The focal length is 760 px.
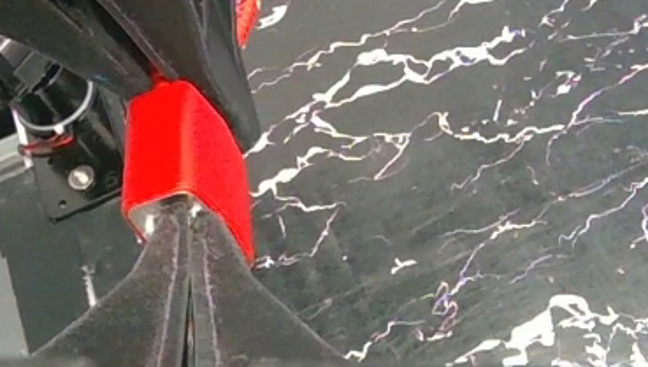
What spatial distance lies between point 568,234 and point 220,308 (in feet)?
1.411

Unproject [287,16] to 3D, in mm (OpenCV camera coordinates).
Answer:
(-30, -132, 596)

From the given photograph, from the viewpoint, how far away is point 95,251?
53.2cm

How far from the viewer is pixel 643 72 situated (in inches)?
21.03

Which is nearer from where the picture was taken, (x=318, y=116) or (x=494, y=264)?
(x=494, y=264)

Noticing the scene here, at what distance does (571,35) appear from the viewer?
55.4 cm

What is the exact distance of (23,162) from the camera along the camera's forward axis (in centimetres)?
57.3

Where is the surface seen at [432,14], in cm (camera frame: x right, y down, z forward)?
(7.8, -12.6, 57.7)

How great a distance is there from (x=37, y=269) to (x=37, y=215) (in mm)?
44

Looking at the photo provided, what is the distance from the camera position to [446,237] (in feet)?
1.652

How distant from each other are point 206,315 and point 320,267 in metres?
0.414

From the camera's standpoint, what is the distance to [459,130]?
0.534m

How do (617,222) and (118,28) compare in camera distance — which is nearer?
(118,28)

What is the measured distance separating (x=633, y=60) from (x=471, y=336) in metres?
0.218

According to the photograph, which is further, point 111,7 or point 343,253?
point 343,253

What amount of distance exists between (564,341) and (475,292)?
2.17 inches

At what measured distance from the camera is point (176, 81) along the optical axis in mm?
166

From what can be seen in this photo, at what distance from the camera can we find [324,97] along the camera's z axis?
1.840ft

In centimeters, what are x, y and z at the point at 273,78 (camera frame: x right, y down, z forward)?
(-4.0, -8.0, 57.4)

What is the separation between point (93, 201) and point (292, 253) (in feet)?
0.505

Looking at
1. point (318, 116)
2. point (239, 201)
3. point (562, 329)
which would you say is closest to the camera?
point (239, 201)

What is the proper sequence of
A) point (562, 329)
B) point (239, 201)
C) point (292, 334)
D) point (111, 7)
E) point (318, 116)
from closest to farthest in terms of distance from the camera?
point (292, 334) → point (111, 7) → point (239, 201) → point (562, 329) → point (318, 116)

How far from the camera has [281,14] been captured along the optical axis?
59.8 centimetres
